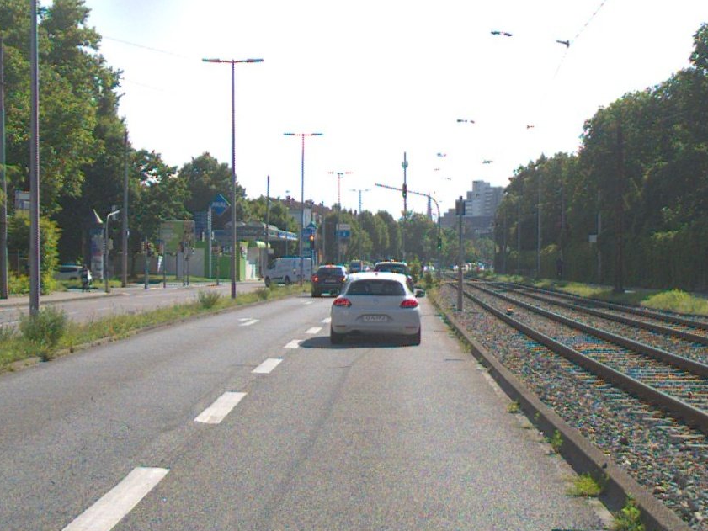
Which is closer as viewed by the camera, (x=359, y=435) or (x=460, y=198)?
(x=359, y=435)

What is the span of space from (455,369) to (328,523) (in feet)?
39.1

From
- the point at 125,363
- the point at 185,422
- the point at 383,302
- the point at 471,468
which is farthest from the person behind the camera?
the point at 383,302

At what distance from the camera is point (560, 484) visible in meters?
9.75

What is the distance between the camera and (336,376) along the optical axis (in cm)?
1884

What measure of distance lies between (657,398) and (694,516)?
7026mm

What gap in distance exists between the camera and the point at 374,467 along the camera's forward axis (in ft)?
34.5

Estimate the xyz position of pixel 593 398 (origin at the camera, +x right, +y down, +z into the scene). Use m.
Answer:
(2.72, 1.44, 15.38)

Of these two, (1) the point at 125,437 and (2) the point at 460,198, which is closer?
(1) the point at 125,437

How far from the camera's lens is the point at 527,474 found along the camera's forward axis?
10261 mm

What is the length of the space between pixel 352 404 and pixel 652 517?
725 cm

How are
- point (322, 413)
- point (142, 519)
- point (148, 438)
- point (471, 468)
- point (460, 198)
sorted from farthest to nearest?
point (460, 198) → point (322, 413) → point (148, 438) → point (471, 468) → point (142, 519)

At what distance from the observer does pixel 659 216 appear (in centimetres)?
7926

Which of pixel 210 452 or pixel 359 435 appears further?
pixel 359 435

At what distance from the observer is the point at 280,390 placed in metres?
16.8

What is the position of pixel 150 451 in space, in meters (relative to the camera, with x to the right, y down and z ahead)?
(-1.66, 1.44, 11.12)

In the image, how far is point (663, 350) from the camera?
79.4ft

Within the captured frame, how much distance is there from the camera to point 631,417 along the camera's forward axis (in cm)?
1332

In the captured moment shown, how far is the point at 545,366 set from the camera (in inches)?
802

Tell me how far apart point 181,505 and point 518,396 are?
7924mm

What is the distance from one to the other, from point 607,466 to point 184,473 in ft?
10.2

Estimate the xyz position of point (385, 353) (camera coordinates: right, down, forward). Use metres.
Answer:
(0.55, 1.47, 23.92)

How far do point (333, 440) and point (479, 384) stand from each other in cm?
604
